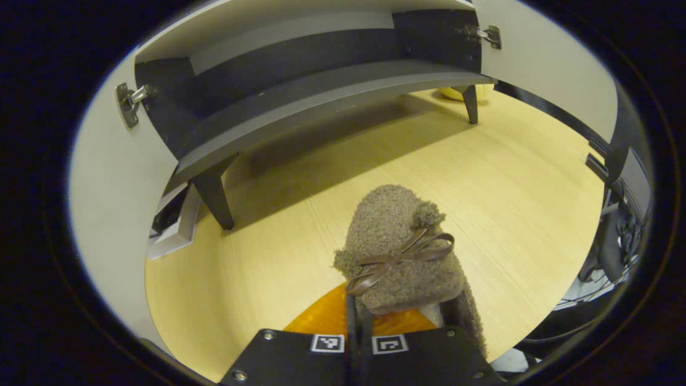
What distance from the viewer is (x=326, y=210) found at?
20.8 centimetres

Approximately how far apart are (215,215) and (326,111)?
0.593 ft

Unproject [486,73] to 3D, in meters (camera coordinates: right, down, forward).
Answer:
(0.217, -0.211, 0.182)

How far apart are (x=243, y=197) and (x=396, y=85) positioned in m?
0.246

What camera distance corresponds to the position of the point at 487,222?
15.6 centimetres

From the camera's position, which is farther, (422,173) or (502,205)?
(422,173)

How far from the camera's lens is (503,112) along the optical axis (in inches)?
11.87

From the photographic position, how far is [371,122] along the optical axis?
1.082 ft

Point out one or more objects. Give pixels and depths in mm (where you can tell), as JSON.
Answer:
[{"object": "shoe cabinet", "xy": [305, 87], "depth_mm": 206}, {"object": "desk", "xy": [268, 246], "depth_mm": 188}, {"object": "brown fleecy slipper", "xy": [400, 249]}]

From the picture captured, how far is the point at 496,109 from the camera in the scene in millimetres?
314

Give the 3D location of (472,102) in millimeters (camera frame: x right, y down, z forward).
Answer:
(213, -174, 241)

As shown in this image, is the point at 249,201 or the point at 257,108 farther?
the point at 249,201

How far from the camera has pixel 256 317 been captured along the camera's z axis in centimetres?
13.1

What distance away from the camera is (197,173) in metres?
0.135

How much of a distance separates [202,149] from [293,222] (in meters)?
0.128

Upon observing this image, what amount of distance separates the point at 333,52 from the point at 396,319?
42.6 centimetres

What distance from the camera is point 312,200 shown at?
221mm

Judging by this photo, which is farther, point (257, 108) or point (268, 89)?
point (268, 89)
